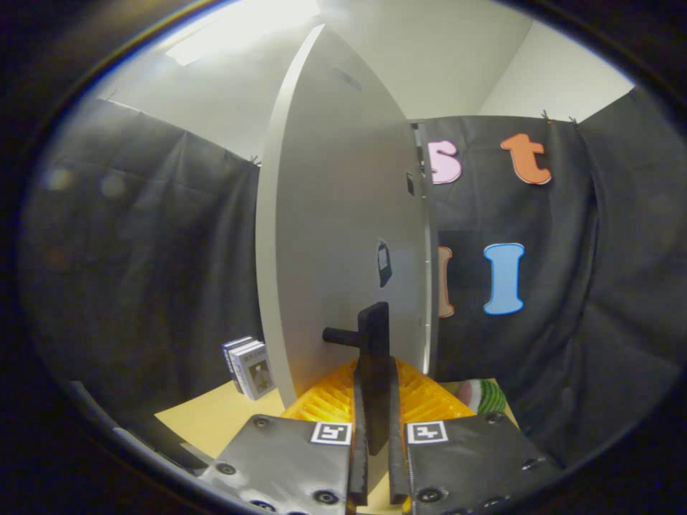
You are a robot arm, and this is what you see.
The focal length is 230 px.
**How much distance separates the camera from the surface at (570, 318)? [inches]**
Approximately 22.4 in.

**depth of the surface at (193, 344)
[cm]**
Approximately 80.4 cm.

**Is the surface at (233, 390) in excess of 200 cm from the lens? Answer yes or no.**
No.

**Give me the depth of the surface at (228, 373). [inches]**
Approximately 34.6 in.

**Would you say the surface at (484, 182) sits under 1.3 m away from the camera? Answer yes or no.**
Yes.

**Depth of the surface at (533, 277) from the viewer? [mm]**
Approximately 659 mm.

